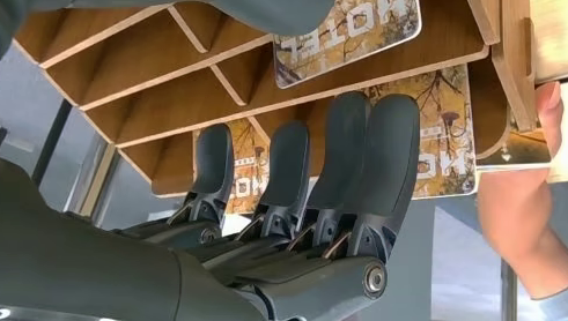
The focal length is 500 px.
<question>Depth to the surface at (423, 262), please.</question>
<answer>113.7 cm.</answer>
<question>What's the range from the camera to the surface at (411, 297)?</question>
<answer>109.3 cm.</answer>
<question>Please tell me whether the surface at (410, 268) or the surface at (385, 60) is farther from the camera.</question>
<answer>The surface at (410, 268).</answer>
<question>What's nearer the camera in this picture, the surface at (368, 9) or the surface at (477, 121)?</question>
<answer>The surface at (368, 9).</answer>
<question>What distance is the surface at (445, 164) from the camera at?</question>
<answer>15.8 cm.</answer>
